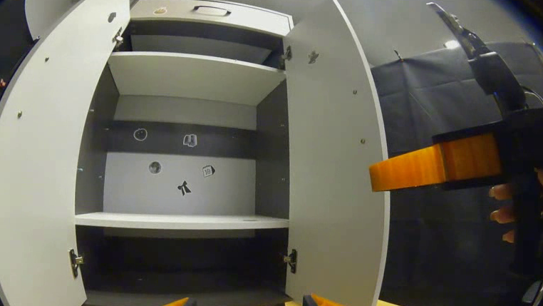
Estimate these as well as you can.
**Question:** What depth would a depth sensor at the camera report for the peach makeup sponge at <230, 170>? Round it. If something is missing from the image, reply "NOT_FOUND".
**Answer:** NOT_FOUND

**Question:** For the log: distance between the spot at <95, 71> and the grey cabinet at <182, 167>? Round it. If something is missing from the image, reply "NOT_FOUND".
**Answer:** In the real scene, the spot at <95, 71> and the grey cabinet at <182, 167> are separated by 44 cm, point to point.

**Question:** does the camera sit more than 30 cm from the spot at <288, 299>
**Answer:** Yes

